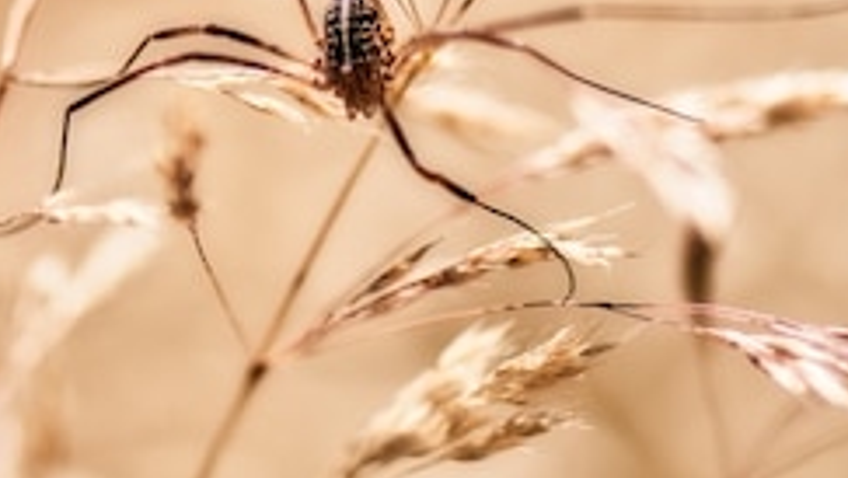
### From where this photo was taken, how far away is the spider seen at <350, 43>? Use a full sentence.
Seen from the camera, the spider seen at <350, 43> lies at a depth of 13 centimeters.

